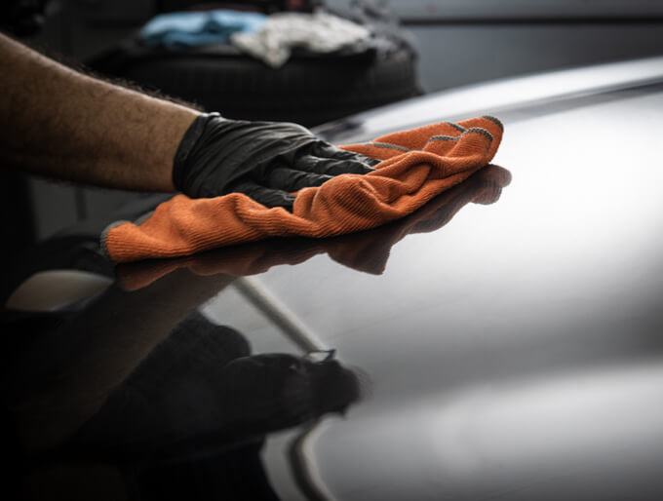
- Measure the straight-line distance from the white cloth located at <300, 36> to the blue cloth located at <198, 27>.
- 0.25 m
